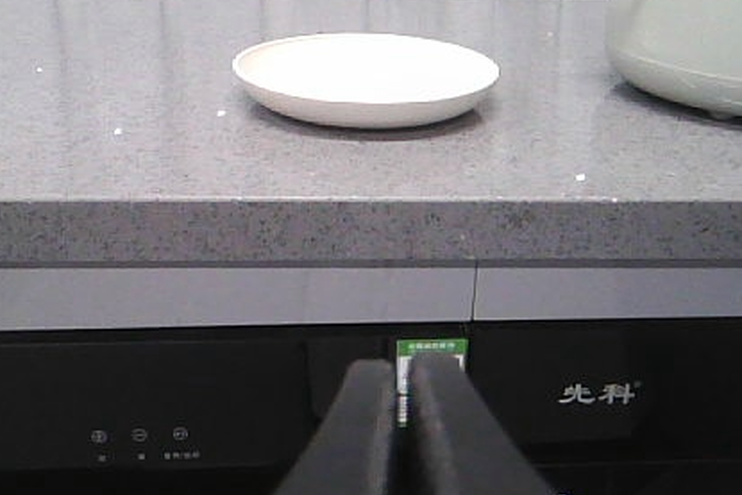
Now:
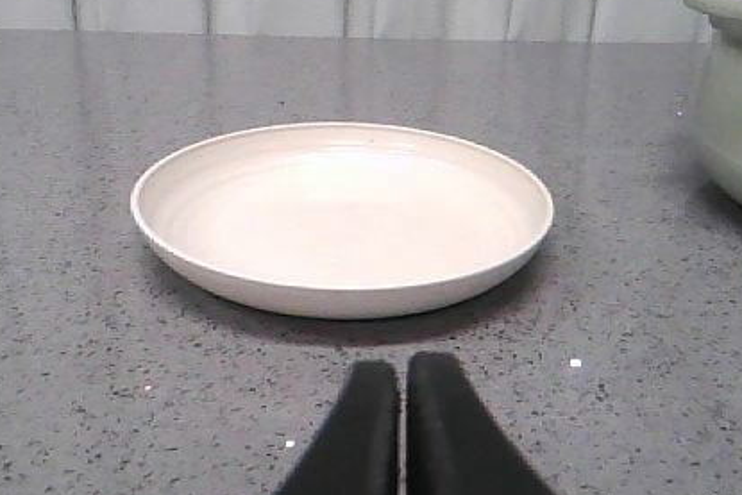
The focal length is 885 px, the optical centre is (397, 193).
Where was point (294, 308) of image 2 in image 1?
[335, 117]
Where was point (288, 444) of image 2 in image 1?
[335, 172]
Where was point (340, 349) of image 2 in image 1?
[362, 142]
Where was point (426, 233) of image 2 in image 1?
[418, 94]
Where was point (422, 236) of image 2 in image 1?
[416, 96]
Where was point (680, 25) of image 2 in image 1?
out of view
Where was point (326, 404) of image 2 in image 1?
[355, 160]
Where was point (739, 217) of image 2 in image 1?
[630, 93]
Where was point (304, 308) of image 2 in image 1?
[342, 116]
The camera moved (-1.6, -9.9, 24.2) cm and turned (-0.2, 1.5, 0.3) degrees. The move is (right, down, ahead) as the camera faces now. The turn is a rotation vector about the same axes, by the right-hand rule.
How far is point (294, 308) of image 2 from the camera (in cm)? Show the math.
In image 1: (335, 117)
Lens distortion: small
With the camera's turn undone = (335, 117) rotated by (0.2, -1.5, -0.3) degrees = (311, 114)
Shift in y = 114 - 308 = -194 px
Pixels from centre = 114 - 193 = -79 px
Depth = (focal length * move down - pixels from centre * move ahead) / shift = (885 * (-9.9) - (-79) * 24.2) / (-194) = (-8761.5 - (-1911.8)) / (-194) = -6849.7 / (-194) = 35.3 cm
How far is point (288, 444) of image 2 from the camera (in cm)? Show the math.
In image 1: (335, 172)
Lens distortion: small
With the camera's turn undone = (335, 172) rotated by (0.2, -1.5, -0.3) degrees = (312, 169)
Shift in y = 169 - 444 = -275 px
Pixels from centre = 169 - 193 = -24 px
Depth = (focal length * move down - pixels from centre * move ahead) / shift = (885 * (-9.9) - (-24) * 24.2) / (-275) = (-8761.5 - (-580.8)) / (-275) = -8180.7 / (-275) = 29.7 cm
